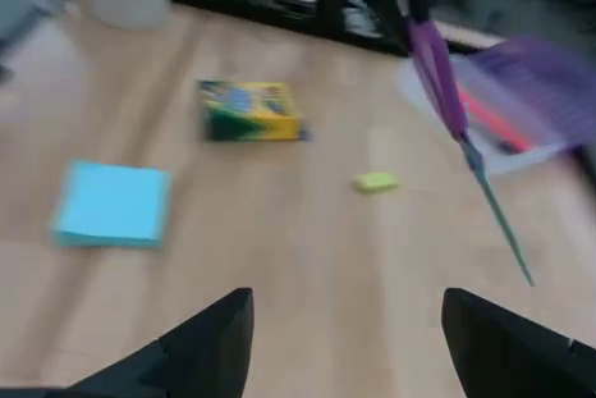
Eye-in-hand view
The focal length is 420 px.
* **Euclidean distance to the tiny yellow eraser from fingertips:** 35.2 cm
